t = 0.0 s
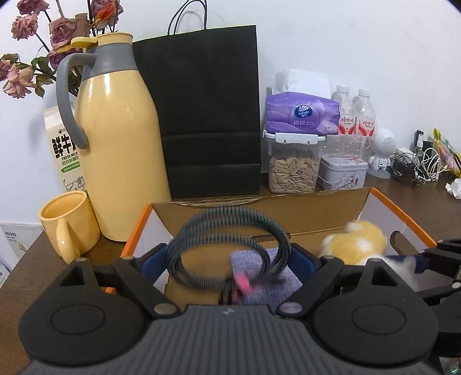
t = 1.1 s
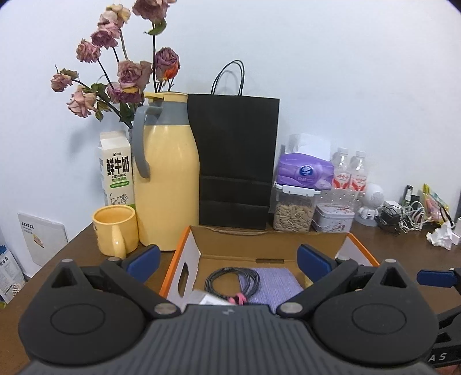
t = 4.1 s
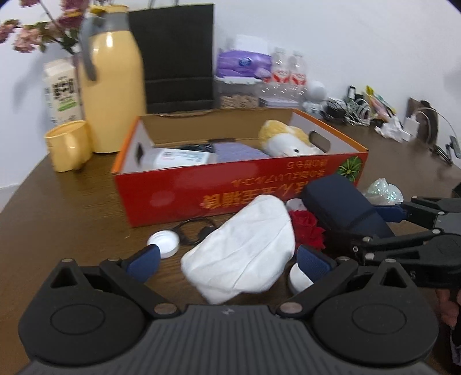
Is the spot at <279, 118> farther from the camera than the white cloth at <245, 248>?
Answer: Yes.
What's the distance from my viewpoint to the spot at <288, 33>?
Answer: Approximately 0.541 m.
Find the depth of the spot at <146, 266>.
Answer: Approximately 0.113 m.
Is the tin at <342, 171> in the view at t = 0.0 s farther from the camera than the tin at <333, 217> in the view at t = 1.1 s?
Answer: No.
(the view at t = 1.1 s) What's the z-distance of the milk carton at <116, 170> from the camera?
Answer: Approximately 0.463 m.
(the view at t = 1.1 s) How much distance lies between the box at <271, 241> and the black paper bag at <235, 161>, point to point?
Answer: Approximately 0.211 m.
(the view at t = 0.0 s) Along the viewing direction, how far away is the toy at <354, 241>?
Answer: Approximately 0.181 m.
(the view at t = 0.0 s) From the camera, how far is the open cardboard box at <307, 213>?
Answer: Approximately 0.292 m.
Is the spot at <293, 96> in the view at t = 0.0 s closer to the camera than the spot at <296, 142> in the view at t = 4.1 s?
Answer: No.
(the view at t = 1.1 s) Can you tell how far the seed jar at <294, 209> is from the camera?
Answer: Approximately 0.515 m.
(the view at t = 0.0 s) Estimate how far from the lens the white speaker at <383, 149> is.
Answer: Approximately 0.456 m.
